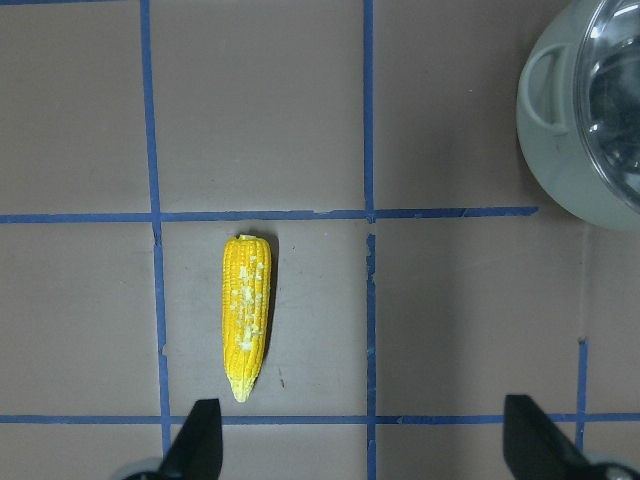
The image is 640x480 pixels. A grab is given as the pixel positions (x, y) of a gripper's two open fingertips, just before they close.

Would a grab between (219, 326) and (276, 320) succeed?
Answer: Yes

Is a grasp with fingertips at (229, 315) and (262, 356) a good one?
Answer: No

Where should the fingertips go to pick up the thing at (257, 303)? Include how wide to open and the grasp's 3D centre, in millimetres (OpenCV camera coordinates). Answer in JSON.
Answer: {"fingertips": [[217, 316], [277, 319]], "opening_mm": 68, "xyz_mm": [-86, 88, 515]}

